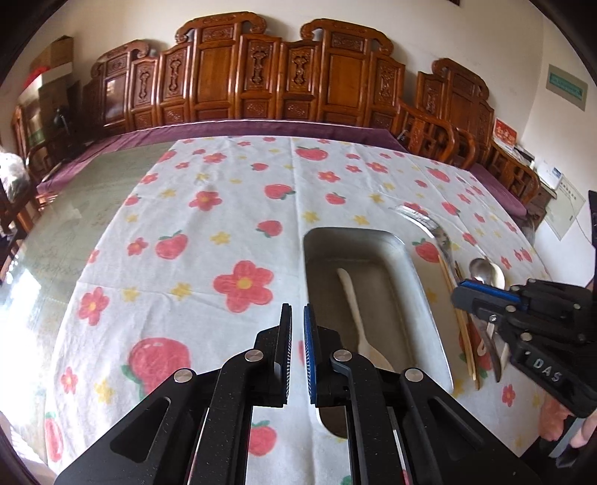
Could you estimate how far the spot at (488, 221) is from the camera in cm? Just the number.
43.0
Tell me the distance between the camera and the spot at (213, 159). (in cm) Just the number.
46.1
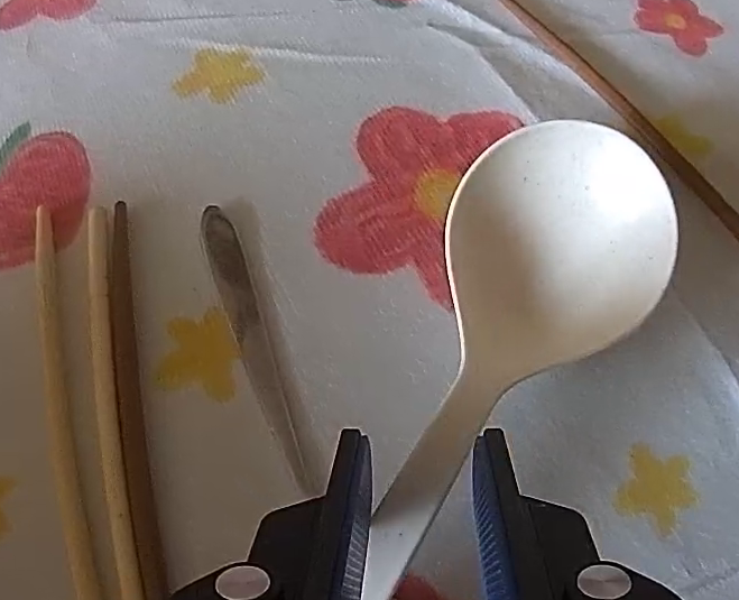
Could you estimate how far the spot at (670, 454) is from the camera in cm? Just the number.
15.1
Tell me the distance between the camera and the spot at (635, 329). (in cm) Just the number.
15.1
